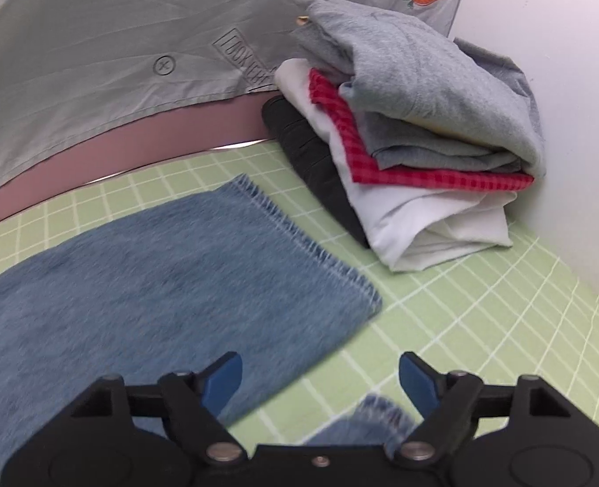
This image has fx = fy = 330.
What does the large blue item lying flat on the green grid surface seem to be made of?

Denim fabric

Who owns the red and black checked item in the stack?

The photo can't tell us who owns it.

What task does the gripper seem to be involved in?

Folding and stacking clothes

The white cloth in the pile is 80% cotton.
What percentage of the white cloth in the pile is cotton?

80%

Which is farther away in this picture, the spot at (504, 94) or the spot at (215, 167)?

The spot at (215, 167).

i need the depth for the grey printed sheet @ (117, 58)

30.3 cm.

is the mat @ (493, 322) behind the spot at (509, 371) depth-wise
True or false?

True.

